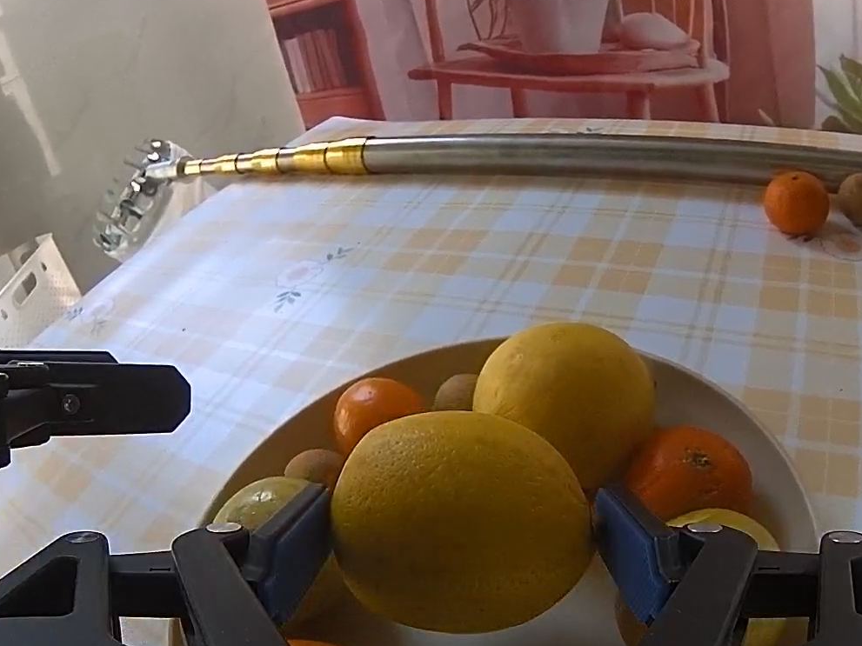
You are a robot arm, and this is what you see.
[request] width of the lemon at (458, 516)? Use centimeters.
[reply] 4.9 centimeters.
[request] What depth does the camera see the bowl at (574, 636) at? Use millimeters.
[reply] 174 millimeters.
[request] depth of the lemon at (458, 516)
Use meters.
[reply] 0.116 meters.
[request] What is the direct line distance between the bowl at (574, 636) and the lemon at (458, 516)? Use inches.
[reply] 3.4 inches.
